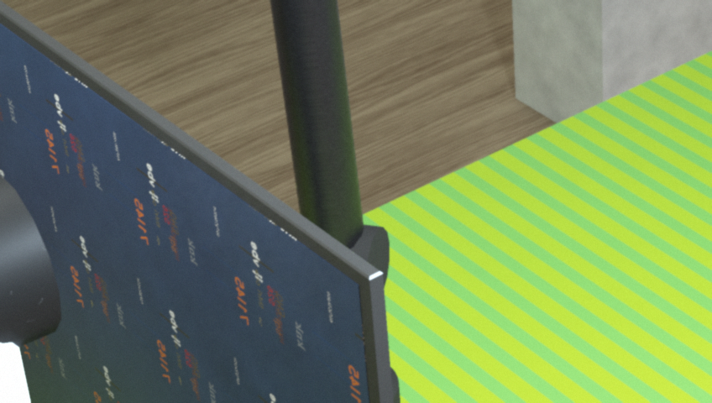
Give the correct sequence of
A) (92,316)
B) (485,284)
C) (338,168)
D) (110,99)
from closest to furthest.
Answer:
(110,99)
(92,316)
(338,168)
(485,284)

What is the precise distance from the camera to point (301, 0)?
1.41 meters

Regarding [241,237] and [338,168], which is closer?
[241,237]

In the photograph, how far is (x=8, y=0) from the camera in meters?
3.83

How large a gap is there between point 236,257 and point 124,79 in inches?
98.63

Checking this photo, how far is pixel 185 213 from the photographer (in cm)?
112.4

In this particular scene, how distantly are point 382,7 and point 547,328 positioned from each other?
2.02 meters

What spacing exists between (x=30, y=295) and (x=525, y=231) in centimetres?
92.2

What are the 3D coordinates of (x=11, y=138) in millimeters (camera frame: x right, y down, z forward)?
(-214, -39, 1295)

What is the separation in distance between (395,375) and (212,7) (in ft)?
7.14

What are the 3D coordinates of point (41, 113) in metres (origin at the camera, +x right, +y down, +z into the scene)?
(-0.186, -0.052, 1.237)

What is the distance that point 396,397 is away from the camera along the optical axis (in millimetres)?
1638

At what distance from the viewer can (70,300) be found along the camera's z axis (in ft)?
4.34

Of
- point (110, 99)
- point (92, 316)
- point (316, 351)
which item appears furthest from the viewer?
point (92, 316)

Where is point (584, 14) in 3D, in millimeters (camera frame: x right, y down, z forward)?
(347, -283, 3163)

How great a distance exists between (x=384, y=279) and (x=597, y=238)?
0.31 m

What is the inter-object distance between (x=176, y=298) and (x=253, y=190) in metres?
0.15

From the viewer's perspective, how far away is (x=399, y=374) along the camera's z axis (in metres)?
1.70

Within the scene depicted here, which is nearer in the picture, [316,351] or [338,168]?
[316,351]

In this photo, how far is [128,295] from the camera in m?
1.24

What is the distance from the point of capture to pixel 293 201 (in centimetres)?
321.6

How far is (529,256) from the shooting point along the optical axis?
1.83 meters

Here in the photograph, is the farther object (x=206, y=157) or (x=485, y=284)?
(x=485, y=284)
